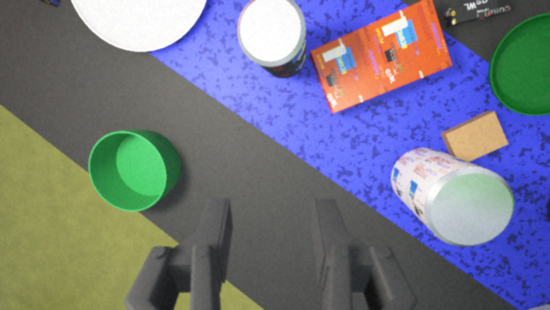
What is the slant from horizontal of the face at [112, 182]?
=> 85°
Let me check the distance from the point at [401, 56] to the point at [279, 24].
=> 15.3 cm
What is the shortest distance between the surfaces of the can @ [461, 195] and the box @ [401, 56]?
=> 7.9 cm
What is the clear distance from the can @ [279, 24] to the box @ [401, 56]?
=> 0.4 cm
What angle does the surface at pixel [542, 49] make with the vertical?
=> 90°
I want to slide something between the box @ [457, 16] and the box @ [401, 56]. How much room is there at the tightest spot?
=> 2.2 cm
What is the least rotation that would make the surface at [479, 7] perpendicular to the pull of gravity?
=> 0°
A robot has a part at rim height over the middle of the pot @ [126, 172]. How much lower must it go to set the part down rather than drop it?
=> 4.5 cm
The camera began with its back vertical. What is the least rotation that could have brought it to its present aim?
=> 77°
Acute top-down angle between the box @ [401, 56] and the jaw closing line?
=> 23°
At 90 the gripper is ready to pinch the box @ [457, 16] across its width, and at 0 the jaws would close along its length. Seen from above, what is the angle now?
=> 13°
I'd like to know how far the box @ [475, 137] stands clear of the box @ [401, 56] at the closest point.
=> 7.0 cm
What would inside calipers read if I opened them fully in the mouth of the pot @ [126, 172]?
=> 9.7 cm
